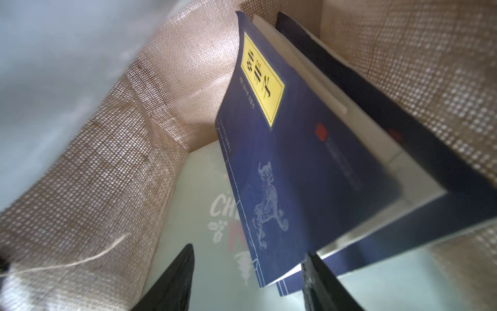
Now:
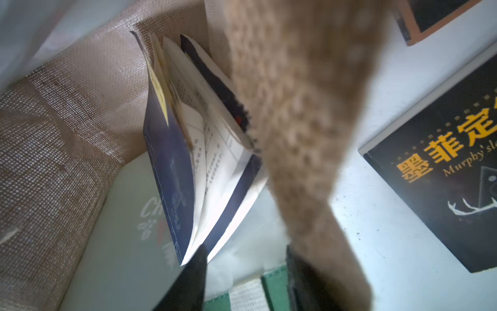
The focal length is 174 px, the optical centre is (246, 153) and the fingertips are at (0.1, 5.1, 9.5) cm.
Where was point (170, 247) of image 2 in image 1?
[244, 257]
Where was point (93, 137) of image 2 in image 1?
[165, 123]
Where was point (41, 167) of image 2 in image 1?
[130, 157]
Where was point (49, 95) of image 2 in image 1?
[132, 78]
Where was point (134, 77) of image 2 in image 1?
[212, 62]
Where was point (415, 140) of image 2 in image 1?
out of view
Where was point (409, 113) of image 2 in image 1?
out of view
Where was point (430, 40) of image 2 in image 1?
out of view
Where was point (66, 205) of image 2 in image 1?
[149, 197]
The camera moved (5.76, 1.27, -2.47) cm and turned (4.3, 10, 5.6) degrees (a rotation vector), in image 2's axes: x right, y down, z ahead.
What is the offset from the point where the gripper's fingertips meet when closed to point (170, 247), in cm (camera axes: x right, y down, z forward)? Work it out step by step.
In image 1: (244, 257)
Lens distortion: small
Without the rotation = (244, 257) rotated by (-4.3, -10, -5.6) degrees = (224, 278)
Shift in x = 224 − 170 = 54 px
Pixels from centre = 224 − 246 = -22 px
Depth = (focal length × move right − pixels from centre × move ahead) / shift = (174 × 5.76 − (-22) × (-2.47)) / 54 = (1002.24 − 54.34) / 54 = 947.9 / 54 = 17.6 cm
Right of the camera ≈ -7.7 cm
Down from the camera ≈ 8.7 cm
Offset = (right, down, depth) − fingertips = (-7.7, 8.7, 17.6) − (0.1, 5.1, 9.5) = (-7.8, 3.6, 8.1) cm
If I closed now, would that point be between the fingertips? no
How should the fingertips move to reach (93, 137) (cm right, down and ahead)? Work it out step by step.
In image 1: (165, 123)
Lens distortion: small
Without the rotation = (165, 123) rotated by (-4.3, -10, -5.6) degrees = (123, 144)
Shift in x = 123 − 93 = 30 px
Pixels from centre = 123 − 246 = -123 px
Depth = (focal length × move right − pixels from centre × move ahead) / shift = (174 × 5.76 − (-123) × (-2.47)) / 30 = (1002.24 − 303.81) / 30 = 698.43 / 30 = 23.3 cm
Right of the camera = (x − centre x) × depth / focal length = (93 − 246) × 23.3 / 174 = -20.5 cm
Down from the camera = (y − centre y) × depth / focal length = (137 − 153) × 23.3 / 174 = -2.1 cm
Offset = (right, down, depth) − fingertips = (-20.5, -2.1, 23.3) − (0.1, 5.1, 9.5) = (-20.6, -7.2, 13.8) cm
If I closed now, would that point be between the fingertips? no
